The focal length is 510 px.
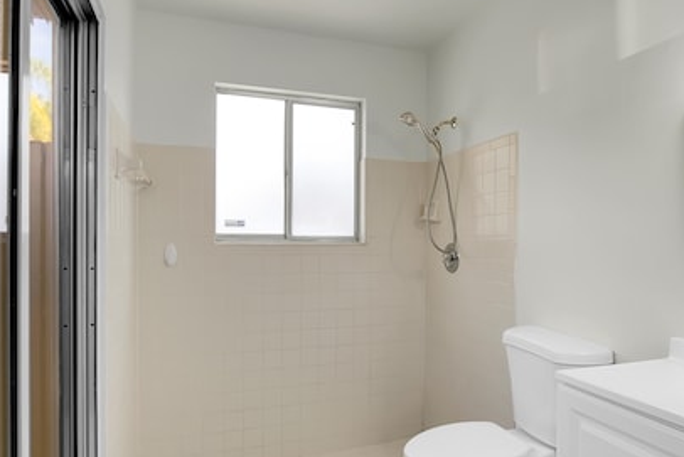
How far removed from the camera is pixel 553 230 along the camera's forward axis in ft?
6.79

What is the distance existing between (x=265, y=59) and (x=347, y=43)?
498 mm

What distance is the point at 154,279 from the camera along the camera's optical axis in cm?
267

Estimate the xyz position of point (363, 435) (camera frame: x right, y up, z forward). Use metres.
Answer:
(0.13, -1.24, 3.00)

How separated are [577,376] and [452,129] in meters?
1.77

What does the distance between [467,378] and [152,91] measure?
7.21 ft

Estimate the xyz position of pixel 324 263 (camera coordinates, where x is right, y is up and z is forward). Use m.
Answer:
(-0.10, -0.21, 2.95)

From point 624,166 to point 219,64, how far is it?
2.05 metres

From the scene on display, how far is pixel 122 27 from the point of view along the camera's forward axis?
2.24 meters

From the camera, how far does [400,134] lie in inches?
123

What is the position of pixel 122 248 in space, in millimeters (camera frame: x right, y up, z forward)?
(-909, -88, 2173)

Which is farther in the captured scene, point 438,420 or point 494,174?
point 438,420

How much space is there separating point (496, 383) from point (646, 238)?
1050 millimetres

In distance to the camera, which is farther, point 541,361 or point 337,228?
point 337,228

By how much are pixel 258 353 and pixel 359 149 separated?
1.33 metres

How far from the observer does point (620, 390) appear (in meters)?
1.25

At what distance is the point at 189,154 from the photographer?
2.75 m

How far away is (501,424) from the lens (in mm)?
2304

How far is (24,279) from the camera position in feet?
3.39

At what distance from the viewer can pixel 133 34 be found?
2.65 meters

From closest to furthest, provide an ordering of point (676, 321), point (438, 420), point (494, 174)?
point (676, 321)
point (494, 174)
point (438, 420)

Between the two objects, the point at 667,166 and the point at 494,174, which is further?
the point at 494,174

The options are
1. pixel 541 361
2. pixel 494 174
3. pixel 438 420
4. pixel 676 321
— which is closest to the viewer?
pixel 676 321
